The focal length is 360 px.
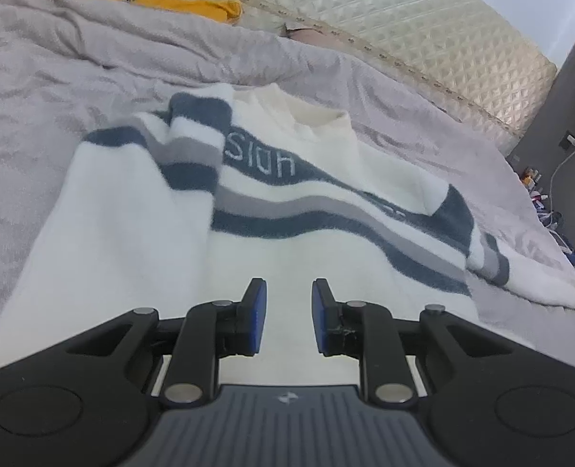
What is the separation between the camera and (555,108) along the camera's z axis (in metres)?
1.155

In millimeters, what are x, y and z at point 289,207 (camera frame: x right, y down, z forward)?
(2, -27, 375)

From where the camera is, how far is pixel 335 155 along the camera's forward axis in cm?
55.5

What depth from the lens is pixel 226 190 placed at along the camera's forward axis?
0.370 meters

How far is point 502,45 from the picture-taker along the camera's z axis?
0.968 m

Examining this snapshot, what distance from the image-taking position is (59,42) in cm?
46.3

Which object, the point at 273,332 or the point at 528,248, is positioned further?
the point at 528,248

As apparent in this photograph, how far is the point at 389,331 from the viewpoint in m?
0.087

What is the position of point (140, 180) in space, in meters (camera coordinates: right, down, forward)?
(-0.133, -0.046, 0.302)

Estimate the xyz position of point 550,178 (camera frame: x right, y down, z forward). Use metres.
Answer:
(1.265, -0.236, 1.366)

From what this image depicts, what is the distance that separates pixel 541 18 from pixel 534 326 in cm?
128.7

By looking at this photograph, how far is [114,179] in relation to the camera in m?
0.294

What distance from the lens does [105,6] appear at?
1.701ft

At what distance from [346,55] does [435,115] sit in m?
0.280

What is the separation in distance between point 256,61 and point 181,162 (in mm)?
432

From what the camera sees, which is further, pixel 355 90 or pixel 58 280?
pixel 355 90

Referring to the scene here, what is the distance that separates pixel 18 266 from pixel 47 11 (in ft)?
1.814

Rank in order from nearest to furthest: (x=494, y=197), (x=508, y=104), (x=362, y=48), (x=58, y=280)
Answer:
(x=58, y=280) → (x=494, y=197) → (x=362, y=48) → (x=508, y=104)

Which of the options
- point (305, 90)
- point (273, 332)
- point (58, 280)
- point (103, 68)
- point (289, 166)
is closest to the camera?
point (58, 280)

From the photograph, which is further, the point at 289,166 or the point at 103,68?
the point at 103,68

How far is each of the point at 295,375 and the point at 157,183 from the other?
0.668 feet

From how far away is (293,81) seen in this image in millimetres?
701

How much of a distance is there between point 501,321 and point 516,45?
1094mm
